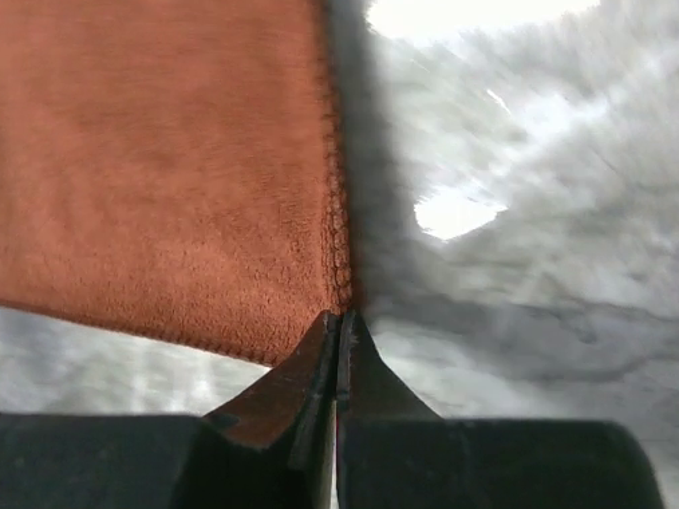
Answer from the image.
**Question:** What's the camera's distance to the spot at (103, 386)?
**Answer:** 313 mm

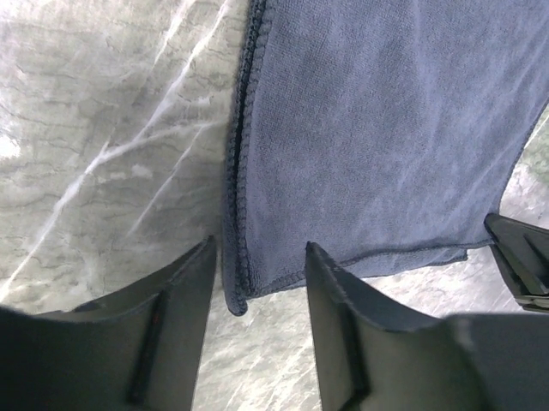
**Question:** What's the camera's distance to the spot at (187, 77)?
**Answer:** 138 mm

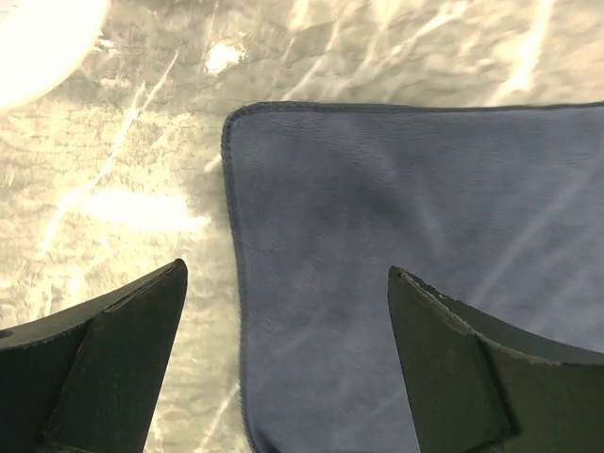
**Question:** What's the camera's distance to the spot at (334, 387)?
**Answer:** 261 mm

